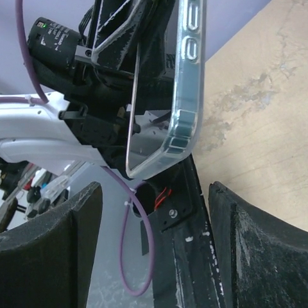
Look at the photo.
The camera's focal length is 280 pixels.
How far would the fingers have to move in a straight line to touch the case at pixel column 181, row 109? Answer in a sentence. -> Measured from the fingertips, the case at pixel column 181, row 109 is 0.067 m away.
